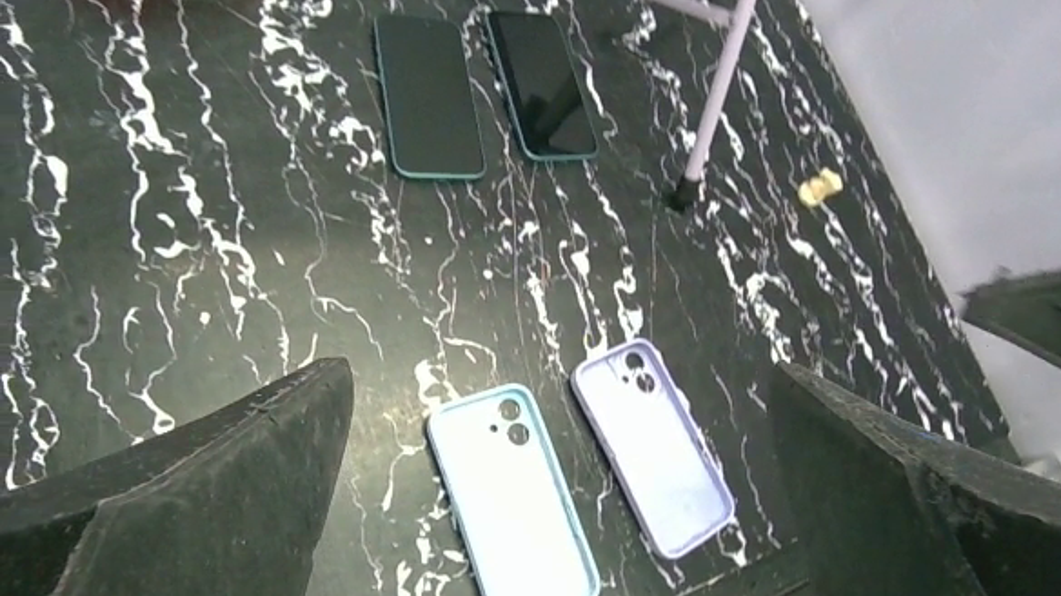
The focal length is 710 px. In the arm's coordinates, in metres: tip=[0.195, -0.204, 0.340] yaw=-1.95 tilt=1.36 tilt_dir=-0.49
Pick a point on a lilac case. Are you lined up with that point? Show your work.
Lilac case: pixel (636, 409)
Where the gripper would land if lowered vertically: (311, 546)
Gap right in the image ≈ 0.215 m
Gap up in the image ≈ 0.108 m
Image right, in the arm's axes = (cos(yaw), sin(yaw)) = (cos(-1.95), sin(-1.95)) = (-0.370, -0.929)
Image up, in the arm's axes = (-sin(yaw), cos(yaw)) = (0.929, -0.370)
Move = gap right × image right + gap up × image up = 0.215 × (-0.370, -0.929) + 0.108 × (0.929, -0.370) = (0.021, -0.240) m
Goal = tip + move = (0.195, -0.204) + (0.021, -0.240) = (0.216, -0.444) m
Distance to move = √(0.021² + (-0.240)²) = 0.241 m
Lined up (within 0.02 m)? 0.241 ≥ 0.02, so no
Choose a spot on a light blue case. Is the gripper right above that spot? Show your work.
Light blue case: pixel (515, 513)
Where the gripper would land if lowered vertically: (311, 546)
Gap right in the image ≈ 0.124 m
Gap up in the image ≈ 0.028 m
Image right, in the arm's axes = (cos(yaw), sin(yaw)) = (cos(-1.95), sin(-1.95)) = (-0.370, -0.929)
Image up, in the arm's axes = (-sin(yaw), cos(yaw)) = (0.929, -0.370)
Move = gap right × image right + gap up × image up = 0.124 × (-0.370, -0.929) + 0.028 × (0.929, -0.370) = (-0.020, -0.126) m
Goal = tip + move = (0.195, -0.204) + (-0.020, -0.126) = (0.175, -0.330) m
Distance to move = √((-0.020)² + (-0.126)²) = 0.128 m
Lined up (within 0.02 m)? 0.128 ≥ 0.02, so no
